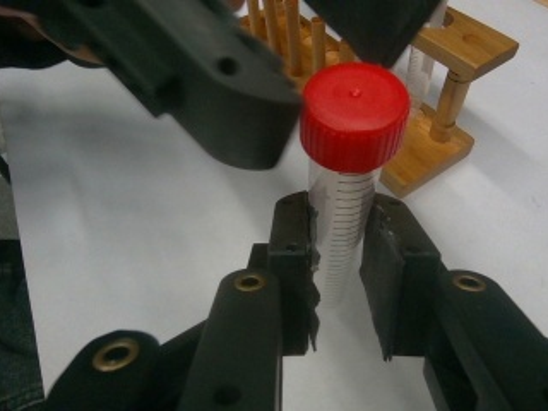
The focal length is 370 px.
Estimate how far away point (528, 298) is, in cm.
20.3
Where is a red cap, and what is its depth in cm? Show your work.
Position in the image: (355, 93)
Edge pixels: (354, 64), (354, 172)
Size in pixels = 172 - 64 = 108 px
Physical size ≈ 1.8 cm
Distance = focal length × physical size / size in pixels = 370 × 1.8 / 108 = 6.2 cm
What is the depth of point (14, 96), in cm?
32.1
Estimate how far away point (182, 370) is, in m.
0.062
